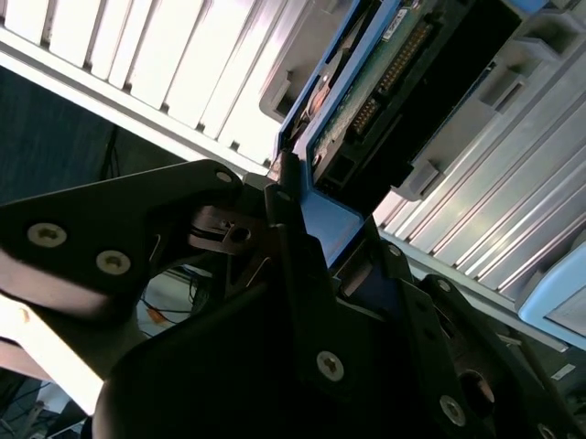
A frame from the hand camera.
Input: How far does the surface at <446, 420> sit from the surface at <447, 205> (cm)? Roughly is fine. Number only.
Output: 39
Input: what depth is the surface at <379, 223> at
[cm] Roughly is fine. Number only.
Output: 44
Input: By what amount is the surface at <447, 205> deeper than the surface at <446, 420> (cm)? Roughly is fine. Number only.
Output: 35
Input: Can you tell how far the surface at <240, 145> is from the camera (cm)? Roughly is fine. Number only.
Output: 39
